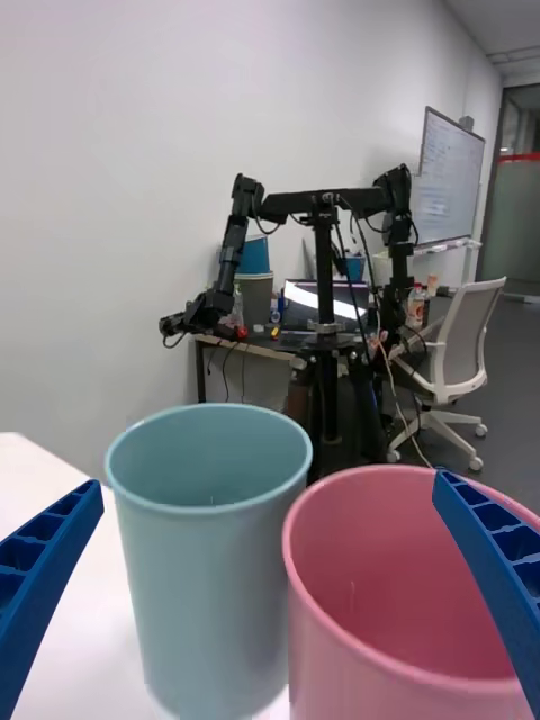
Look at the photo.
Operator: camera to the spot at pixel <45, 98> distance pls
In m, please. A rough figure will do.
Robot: 1.28 metres.
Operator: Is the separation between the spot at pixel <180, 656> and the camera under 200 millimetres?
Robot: No.
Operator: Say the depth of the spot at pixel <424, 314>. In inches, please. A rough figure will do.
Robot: It's roughly 80 inches from the lens.
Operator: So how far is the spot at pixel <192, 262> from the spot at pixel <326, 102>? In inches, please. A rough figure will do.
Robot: Looks like 53 inches.
